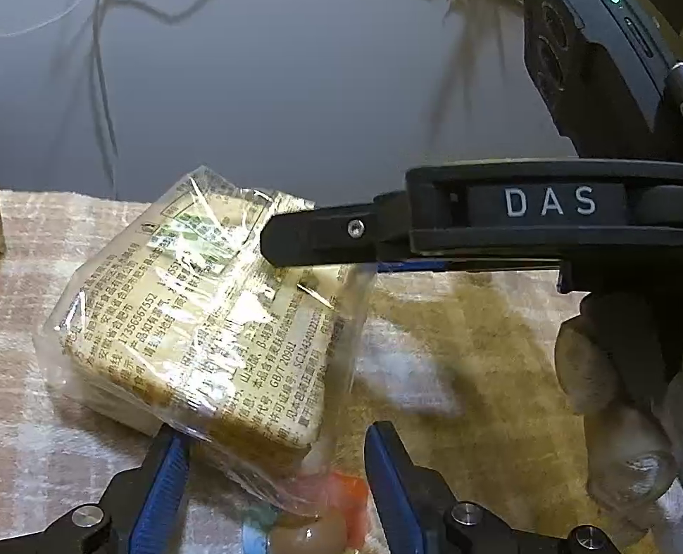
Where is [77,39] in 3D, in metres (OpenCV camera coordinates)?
(-0.324, -0.324, 0.425)

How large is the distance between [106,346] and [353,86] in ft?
1.89

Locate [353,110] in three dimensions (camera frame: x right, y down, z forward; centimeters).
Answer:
(2.4, -25.2, 62.0)

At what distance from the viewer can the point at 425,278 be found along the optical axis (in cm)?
24.7

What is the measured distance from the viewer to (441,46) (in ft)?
1.86

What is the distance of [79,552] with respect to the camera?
0.05m

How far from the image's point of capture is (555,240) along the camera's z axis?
83 millimetres

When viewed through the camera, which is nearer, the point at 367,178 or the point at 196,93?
the point at 196,93

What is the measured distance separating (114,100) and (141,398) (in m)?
0.56

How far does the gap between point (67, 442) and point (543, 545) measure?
0.14 m

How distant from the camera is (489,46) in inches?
22.80

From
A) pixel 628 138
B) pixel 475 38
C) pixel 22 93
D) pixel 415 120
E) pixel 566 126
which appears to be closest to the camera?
pixel 628 138

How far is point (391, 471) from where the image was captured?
0.09 meters

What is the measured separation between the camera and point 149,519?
0.07 metres

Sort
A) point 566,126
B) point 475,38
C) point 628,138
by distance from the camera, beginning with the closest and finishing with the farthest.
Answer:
point 628,138 < point 566,126 < point 475,38

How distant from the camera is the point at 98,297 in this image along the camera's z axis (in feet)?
0.37

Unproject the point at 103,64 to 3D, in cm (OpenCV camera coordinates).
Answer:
(-30.2, -29.5, 46.4)

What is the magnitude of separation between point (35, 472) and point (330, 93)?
596mm

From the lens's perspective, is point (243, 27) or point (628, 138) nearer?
point (628, 138)

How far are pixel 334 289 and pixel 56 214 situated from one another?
0.470 feet

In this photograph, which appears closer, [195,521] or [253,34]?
[195,521]

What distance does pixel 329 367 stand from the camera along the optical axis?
4.87 inches

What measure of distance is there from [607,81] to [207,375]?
0.14 metres
